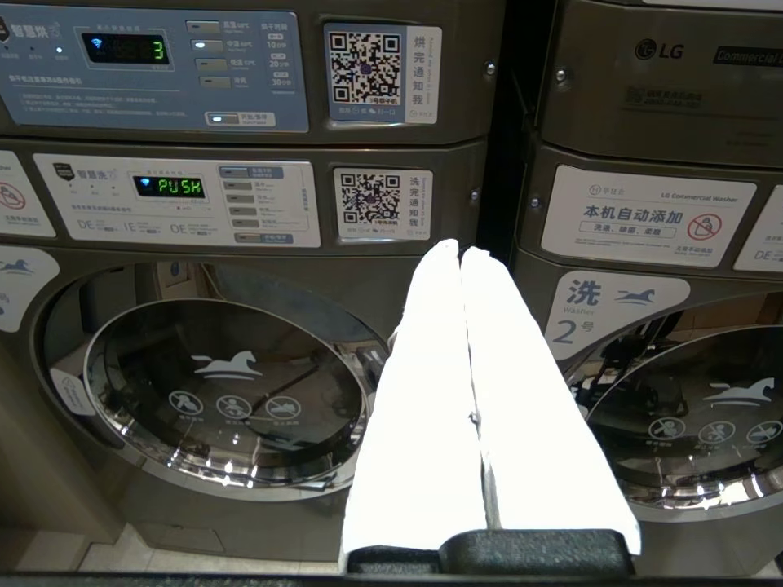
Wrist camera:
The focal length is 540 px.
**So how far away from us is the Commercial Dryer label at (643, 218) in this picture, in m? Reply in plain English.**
Measured from the camera, the Commercial Dryer label at (643, 218) is 0.555 m away.

